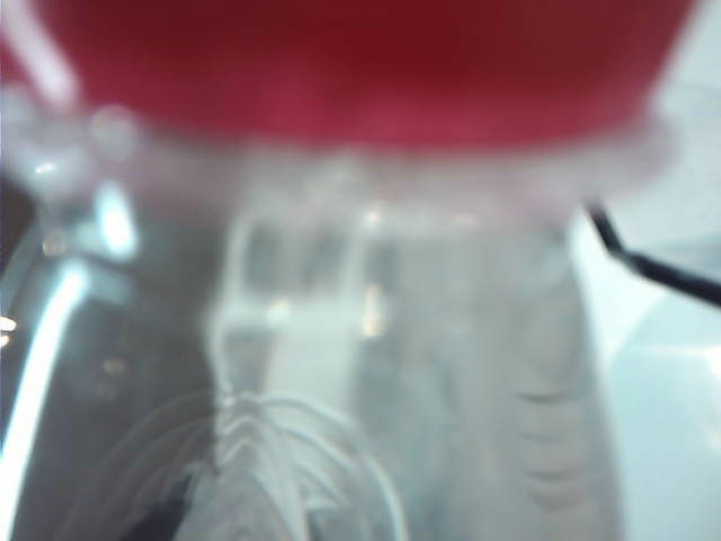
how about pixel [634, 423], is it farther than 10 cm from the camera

yes

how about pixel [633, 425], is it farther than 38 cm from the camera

no

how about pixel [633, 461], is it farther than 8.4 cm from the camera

yes

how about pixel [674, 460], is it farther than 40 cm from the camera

no

